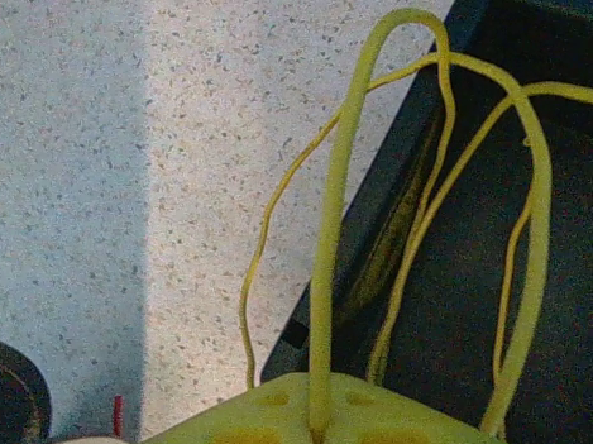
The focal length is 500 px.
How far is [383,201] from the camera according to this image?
0.467ft

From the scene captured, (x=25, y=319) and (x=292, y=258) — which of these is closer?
(x=292, y=258)

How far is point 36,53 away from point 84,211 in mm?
112

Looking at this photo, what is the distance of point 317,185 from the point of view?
233 mm

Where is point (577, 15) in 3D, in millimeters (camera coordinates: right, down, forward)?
(77, -57, 132)

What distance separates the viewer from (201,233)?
24.9 centimetres

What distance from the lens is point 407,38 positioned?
229mm

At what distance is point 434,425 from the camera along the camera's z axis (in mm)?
69

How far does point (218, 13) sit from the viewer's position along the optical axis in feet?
0.874

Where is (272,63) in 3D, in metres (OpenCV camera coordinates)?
(-0.012, -0.080, 0.251)

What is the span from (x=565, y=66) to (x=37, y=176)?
0.901 ft

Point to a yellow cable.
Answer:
(335, 224)

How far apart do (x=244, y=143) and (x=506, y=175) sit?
0.407 feet

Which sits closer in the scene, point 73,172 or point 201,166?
point 201,166

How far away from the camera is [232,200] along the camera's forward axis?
24.7 cm

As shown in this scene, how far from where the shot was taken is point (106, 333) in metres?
0.259

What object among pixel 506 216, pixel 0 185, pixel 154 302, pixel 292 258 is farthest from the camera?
pixel 0 185

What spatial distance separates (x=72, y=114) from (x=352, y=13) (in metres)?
0.169
